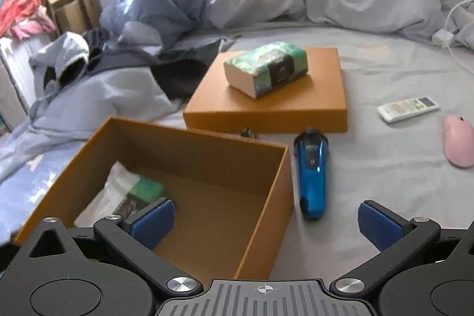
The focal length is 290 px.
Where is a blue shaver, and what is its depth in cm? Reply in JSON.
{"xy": [310, 144], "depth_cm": 40.8}
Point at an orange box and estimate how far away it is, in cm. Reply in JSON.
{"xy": [312, 100], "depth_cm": 48.4}
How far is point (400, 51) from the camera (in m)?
0.69
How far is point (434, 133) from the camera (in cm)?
44.1
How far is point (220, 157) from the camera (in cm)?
35.9
